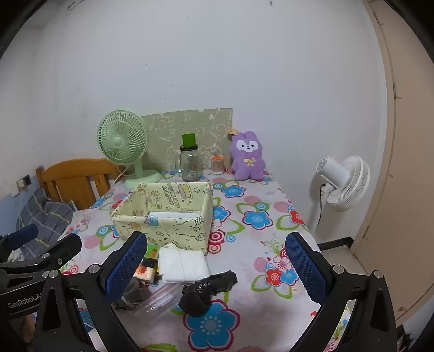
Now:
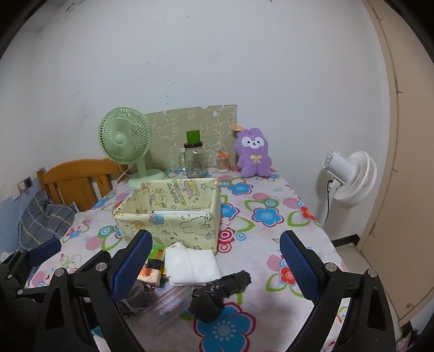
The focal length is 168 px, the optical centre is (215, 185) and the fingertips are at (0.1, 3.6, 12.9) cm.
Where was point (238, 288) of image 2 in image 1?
[224, 287]
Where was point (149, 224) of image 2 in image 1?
[145, 226]
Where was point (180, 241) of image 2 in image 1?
[172, 241]
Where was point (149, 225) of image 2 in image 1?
[145, 227]
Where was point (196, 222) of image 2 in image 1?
[187, 225]
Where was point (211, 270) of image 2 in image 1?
[201, 269]
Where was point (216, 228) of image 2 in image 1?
[206, 230]
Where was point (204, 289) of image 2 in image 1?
[192, 286]
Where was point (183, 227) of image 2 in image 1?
[175, 229]
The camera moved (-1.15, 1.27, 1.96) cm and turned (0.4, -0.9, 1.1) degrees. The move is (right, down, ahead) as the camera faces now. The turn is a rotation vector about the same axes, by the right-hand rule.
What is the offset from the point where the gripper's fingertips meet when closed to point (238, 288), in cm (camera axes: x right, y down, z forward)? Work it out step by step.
Match in image 1: (224, 287)
Lens distortion: too large to triangulate
Depth: about 20.6 cm
Right of the camera: about 3.2 cm
Down from the camera: about 14.7 cm
Offset = (right, down, depth) - fingertips = (3.2, 14.7, 20.6) - (0.1, 3.6, 12.9) = (3.1, 11.1, 7.7) cm
If I closed now, would that point be between the fingertips? no
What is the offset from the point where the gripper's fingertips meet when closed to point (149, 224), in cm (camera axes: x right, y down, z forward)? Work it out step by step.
Match in image 1: (145, 226)
Lens distortion: small
Without the rotation = (145, 226) rotated by (-0.4, 0.9, -1.1) degrees = (149, 228)
Disparity in y = 228 - 224 = 4 px, too small to triangulate
Depth: about 26.9 cm
Right of the camera: about -11.4 cm
Down from the camera: about 6.8 cm
Offset = (right, down, depth) - fingertips = (-11.4, 6.8, 26.9) - (0.1, 3.6, 12.9) = (-11.5, 3.2, 14.0) cm
If I closed now, would that point be between the fingertips? no
